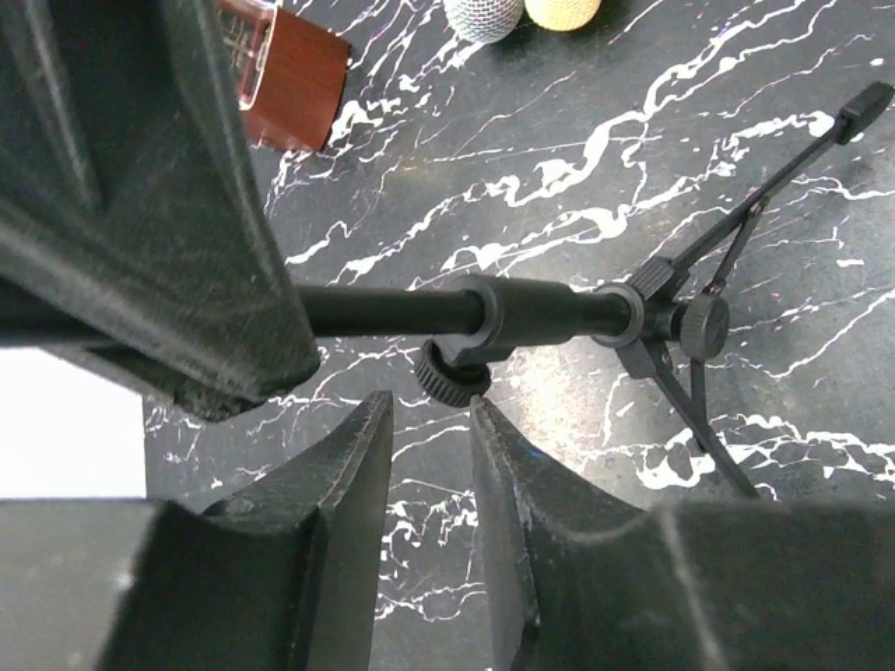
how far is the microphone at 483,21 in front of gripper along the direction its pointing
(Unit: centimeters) The approach-axis offset between the TCP and the microphone at 483,21 is 27.0 centimeters.
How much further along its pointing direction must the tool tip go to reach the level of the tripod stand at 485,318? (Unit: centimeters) The forward offset of the tripod stand at 485,318 from the gripper's fingertips along the gripper's pointing direction is 0.5 centimeters.
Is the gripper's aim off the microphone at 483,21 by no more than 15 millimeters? No.
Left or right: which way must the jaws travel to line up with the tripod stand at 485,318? Horizontally, the tripod stand at 485,318 is offset from the gripper to the right.
